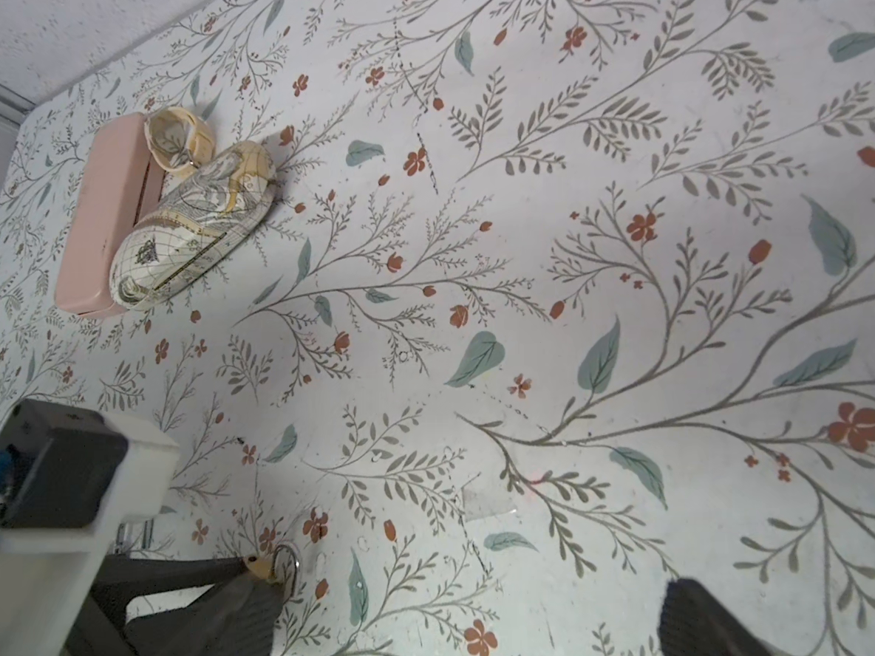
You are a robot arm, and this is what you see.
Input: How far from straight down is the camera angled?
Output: 35 deg
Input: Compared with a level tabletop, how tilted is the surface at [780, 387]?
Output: 0 deg
